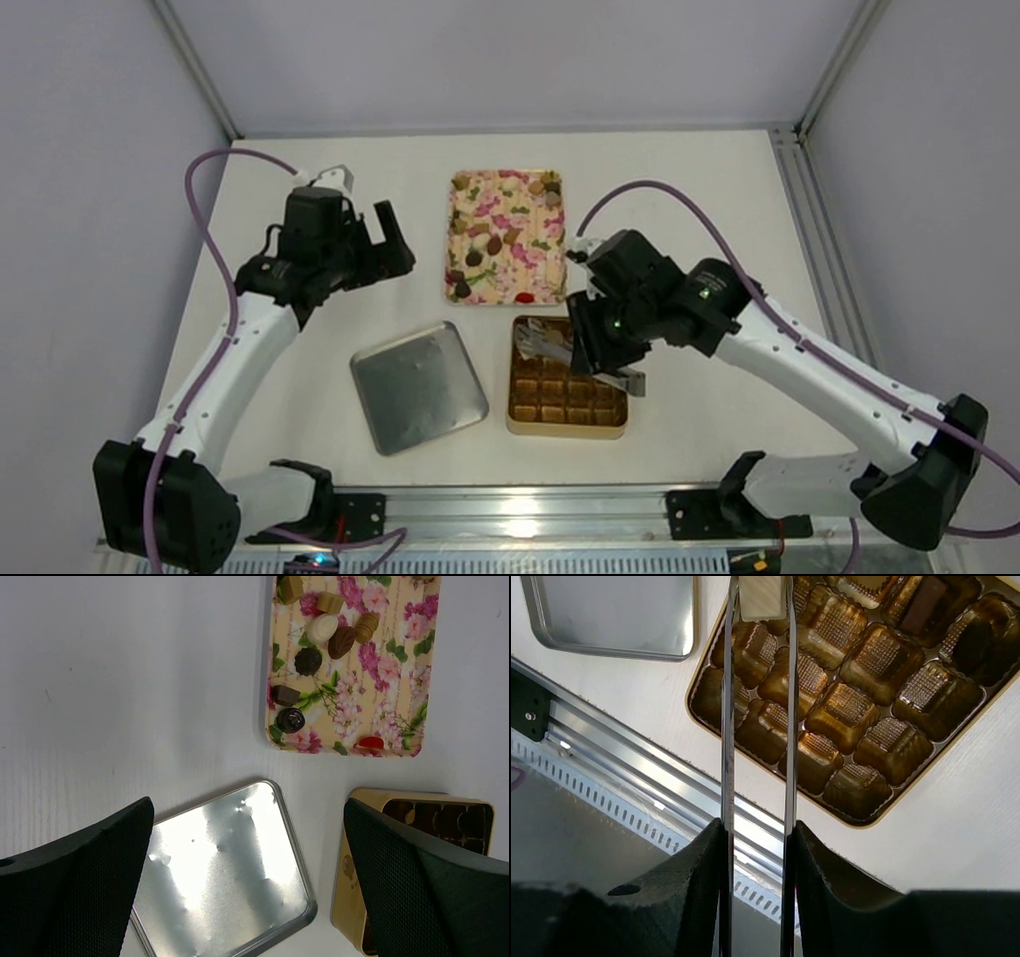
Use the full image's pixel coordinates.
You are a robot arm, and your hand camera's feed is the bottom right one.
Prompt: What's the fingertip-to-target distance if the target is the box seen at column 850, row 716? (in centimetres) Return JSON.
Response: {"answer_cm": 15.4}

